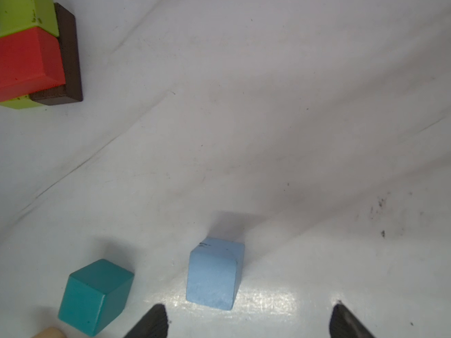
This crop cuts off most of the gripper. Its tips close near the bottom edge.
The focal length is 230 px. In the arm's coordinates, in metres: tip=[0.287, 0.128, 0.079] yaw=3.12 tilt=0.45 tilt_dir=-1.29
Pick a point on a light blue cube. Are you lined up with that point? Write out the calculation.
Light blue cube: pixel (214, 272)
Going straight down, the gripper lands at: (259, 258)
Error right in the image ≈ -0.024 m
Error up in the image ≈ 0.001 m
Image right, in the arm's axes = (cos(yaw), sin(yaw)) = (cos(3.12), sin(3.12)) = (-1.000, 0.022)
Image up, in the arm's axes = (-sin(yaw), cos(yaw)) = (-0.022, -1.000)
Move = error right * image right + error up * image up = -0.024 * (-1.000, 0.022) + 0.001 * (-0.022, -1.000) = (0.024, -0.002) m
Goal = tip + move = (0.287, 0.128) + (0.024, -0.002) = (0.311, 0.126) m
Distance to move = sqrt(0.024^2 + (-0.002)^2) = 0.024 m
Lined up (within 0.02 m)? 0.024 >= 0.02, so no
